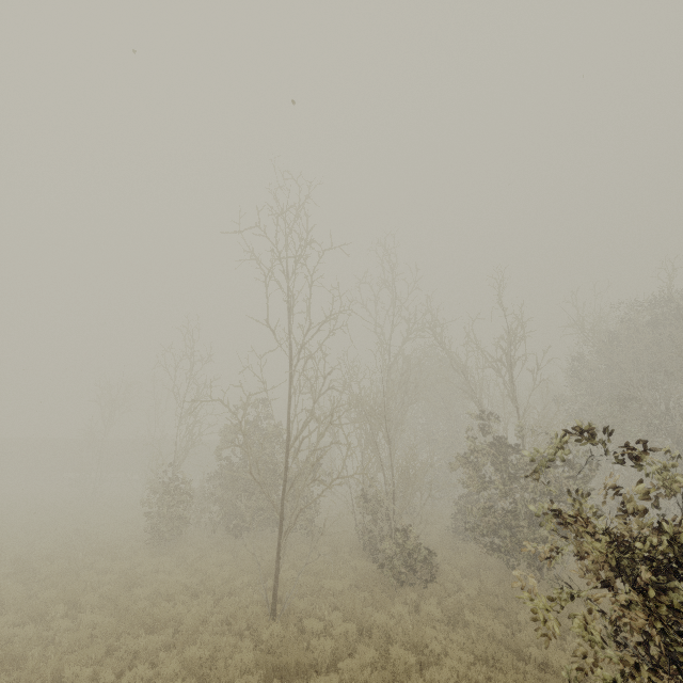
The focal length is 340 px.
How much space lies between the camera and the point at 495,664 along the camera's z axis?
7367mm

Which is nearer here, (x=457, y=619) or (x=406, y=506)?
(x=457, y=619)

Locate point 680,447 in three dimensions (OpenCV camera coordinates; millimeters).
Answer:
(16728, 5242, 16859)

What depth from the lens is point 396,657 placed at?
7.39 m

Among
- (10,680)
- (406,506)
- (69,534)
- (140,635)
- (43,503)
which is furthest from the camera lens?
(43,503)

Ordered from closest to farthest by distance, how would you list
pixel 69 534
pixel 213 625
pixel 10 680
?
pixel 10 680
pixel 213 625
pixel 69 534

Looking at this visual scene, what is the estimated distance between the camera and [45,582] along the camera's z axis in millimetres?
11594

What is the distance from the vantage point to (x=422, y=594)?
1118cm

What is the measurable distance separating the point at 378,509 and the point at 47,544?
1486 cm

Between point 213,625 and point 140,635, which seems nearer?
point 140,635

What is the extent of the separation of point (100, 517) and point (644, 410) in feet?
104

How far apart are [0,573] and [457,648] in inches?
625

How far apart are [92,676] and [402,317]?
51.3 ft

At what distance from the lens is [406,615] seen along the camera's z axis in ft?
31.0

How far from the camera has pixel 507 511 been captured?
12.1 m

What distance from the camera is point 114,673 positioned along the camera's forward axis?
24.1 ft

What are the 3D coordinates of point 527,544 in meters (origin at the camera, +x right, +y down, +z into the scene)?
(2.35, 2.57, 4.31)

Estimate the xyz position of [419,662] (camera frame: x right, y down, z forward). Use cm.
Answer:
(184, 752, 801)

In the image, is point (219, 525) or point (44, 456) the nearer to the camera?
point (219, 525)

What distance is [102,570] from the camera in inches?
516

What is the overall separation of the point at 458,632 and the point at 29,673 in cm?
969
